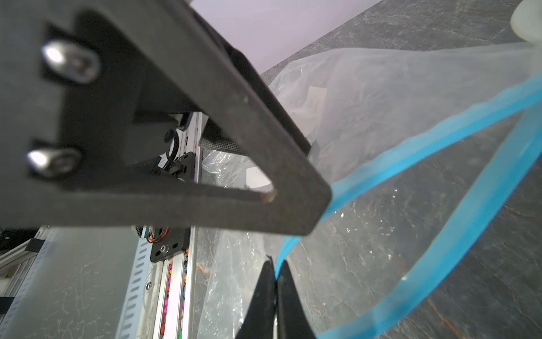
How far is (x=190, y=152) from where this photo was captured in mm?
416

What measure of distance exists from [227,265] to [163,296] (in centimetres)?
11.2

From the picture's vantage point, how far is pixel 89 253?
0.39 meters

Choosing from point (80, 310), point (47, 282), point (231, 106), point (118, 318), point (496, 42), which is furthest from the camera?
point (47, 282)

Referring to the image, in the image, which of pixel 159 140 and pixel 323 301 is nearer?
pixel 159 140

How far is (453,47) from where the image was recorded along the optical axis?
27.7 cm

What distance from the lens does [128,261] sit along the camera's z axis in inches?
13.14

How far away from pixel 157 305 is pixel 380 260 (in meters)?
0.30

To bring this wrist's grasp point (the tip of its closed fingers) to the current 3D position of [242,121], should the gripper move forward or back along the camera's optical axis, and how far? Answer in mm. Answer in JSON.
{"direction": "back", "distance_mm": 46}

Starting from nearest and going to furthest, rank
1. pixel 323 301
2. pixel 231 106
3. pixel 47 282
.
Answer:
pixel 231 106 → pixel 323 301 → pixel 47 282

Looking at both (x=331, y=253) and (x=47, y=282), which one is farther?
(x=47, y=282)

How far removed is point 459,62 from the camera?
26.1cm

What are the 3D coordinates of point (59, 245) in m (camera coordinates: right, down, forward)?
(-0.516, 0.186, 0.458)

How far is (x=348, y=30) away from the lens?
41.4cm

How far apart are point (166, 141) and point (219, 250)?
208 mm

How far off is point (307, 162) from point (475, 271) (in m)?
0.20

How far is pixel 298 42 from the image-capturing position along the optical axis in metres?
0.50

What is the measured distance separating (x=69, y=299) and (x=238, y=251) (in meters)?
0.36

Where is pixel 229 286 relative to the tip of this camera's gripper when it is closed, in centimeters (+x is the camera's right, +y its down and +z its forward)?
(-5.5, 9.4, 14.3)

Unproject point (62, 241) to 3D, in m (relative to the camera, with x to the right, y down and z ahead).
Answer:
(-0.516, 0.179, 0.463)

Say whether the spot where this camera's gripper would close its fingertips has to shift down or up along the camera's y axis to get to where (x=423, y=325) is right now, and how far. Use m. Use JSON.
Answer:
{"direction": "down", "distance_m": 0.073}

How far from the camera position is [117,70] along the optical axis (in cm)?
4.7

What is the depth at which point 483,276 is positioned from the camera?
0.15m

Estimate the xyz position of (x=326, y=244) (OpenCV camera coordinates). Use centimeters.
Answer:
(5.9, 8.6, 21.5)

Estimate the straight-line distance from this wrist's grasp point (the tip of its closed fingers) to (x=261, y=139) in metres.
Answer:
0.07

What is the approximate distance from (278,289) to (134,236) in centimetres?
40.1

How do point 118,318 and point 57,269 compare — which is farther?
point 57,269
